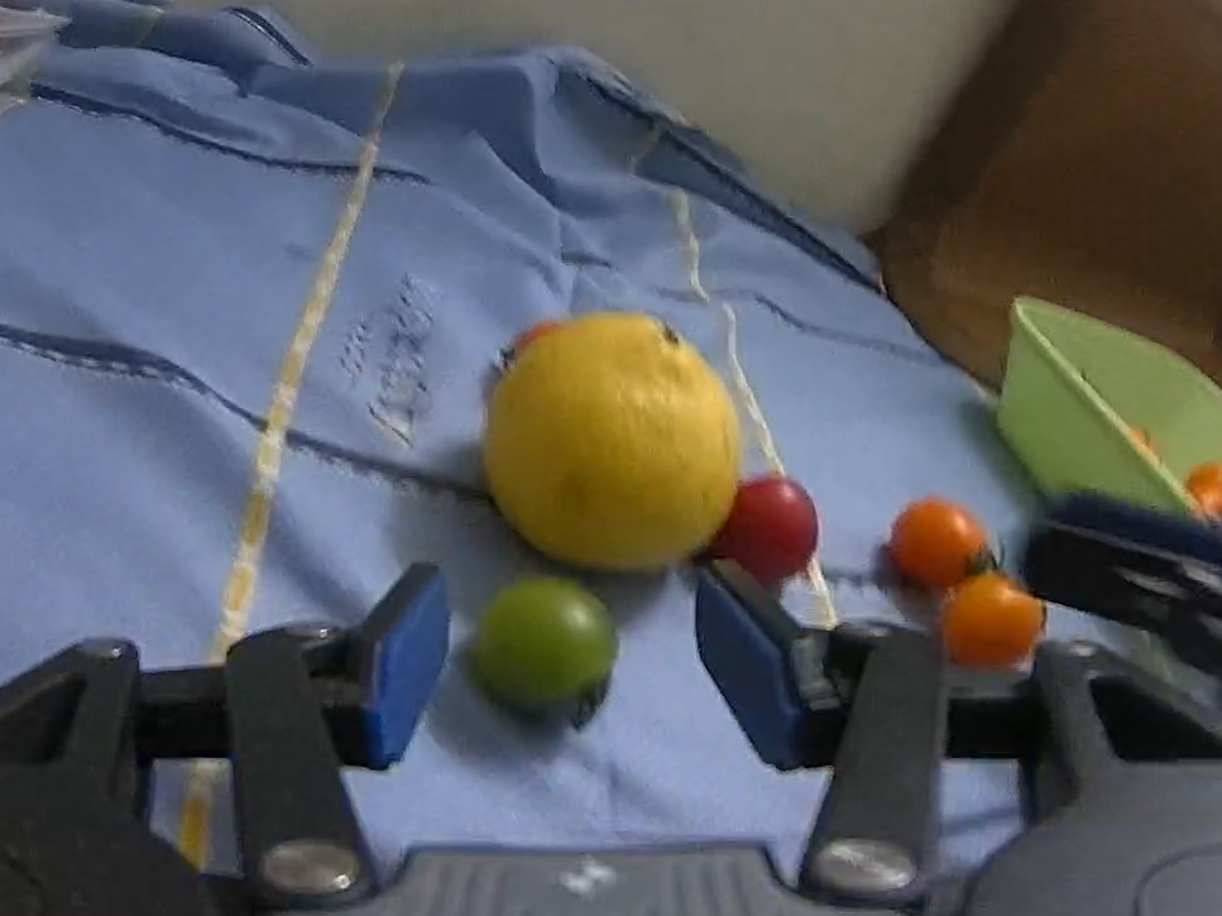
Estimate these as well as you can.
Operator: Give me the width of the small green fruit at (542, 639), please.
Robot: Maybe 3.0 centimetres.
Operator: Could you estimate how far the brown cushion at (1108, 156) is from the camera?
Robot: The camera is 51.5 centimetres from the brown cushion at (1108, 156).
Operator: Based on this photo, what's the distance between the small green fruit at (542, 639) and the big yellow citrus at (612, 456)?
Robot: That's roughly 4.6 centimetres.
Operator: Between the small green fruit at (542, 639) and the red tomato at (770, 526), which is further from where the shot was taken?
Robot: That's the red tomato.
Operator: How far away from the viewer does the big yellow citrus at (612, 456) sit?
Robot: Somewhere near 21.2 centimetres.
